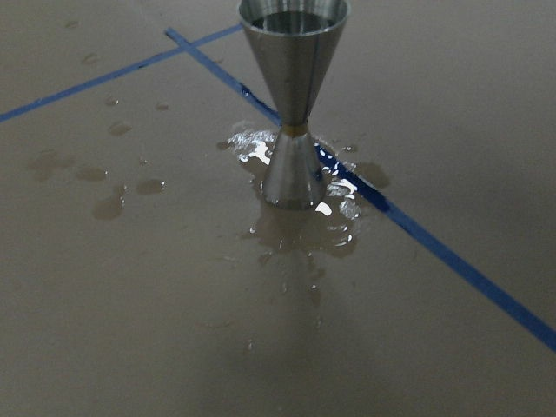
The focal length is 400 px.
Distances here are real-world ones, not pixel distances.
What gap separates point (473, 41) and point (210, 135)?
0.254 metres

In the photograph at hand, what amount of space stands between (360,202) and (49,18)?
369 mm

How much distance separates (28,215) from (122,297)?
0.092m

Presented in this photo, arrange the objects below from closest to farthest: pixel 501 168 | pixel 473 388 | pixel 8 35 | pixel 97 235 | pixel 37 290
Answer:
pixel 473 388, pixel 37 290, pixel 97 235, pixel 501 168, pixel 8 35

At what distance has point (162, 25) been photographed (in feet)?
1.276

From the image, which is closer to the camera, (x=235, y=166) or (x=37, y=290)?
(x=37, y=290)

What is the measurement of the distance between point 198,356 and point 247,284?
0.147 ft

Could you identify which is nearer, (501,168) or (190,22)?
(501,168)

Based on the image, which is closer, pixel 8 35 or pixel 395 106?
pixel 395 106

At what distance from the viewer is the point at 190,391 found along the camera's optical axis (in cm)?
19.1

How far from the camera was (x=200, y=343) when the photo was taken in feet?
0.669

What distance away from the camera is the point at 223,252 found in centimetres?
23.6

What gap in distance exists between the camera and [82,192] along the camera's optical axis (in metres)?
0.265

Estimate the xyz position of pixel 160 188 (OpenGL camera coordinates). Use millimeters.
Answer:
(-77, 14, -265)

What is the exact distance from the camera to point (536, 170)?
0.877ft

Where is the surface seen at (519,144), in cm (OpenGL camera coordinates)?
(16.9, 4.6, -28.2)

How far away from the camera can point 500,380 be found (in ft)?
0.620

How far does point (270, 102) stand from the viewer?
31.6 cm

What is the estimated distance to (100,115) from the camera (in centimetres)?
31.1

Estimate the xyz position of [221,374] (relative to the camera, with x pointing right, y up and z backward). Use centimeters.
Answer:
(-2.8, -7.9, -19.5)

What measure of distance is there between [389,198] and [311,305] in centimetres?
8.9

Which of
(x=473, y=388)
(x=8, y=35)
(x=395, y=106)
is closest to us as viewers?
(x=473, y=388)

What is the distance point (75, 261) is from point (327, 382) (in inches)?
6.16
